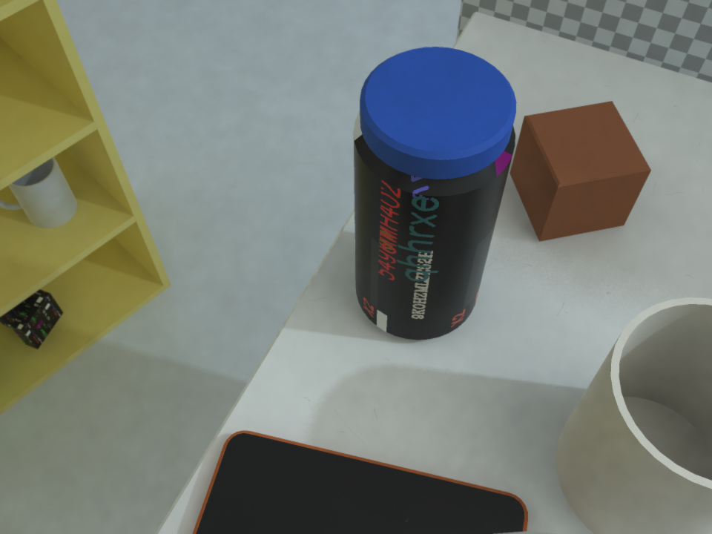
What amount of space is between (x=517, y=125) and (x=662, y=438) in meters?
0.212

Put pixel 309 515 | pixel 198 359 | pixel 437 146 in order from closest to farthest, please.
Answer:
1. pixel 437 146
2. pixel 309 515
3. pixel 198 359

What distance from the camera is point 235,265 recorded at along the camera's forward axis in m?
1.470

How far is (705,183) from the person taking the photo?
0.453 meters

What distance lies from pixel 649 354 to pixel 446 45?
5.186 feet

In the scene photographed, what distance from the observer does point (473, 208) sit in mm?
303

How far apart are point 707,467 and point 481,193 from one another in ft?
0.586

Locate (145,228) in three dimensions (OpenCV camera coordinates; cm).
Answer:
(-35.7, -6.6, 128.5)

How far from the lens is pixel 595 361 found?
0.390 m

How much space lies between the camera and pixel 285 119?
5.511ft

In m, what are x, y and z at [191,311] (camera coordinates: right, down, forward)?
(-0.307, 0.083, 1.416)

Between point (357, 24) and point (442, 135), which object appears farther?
point (357, 24)

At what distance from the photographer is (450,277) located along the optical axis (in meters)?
0.343

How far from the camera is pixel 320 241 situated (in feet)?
4.923

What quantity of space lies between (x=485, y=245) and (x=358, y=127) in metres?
0.081

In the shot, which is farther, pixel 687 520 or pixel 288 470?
pixel 288 470

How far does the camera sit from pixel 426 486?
0.347 m
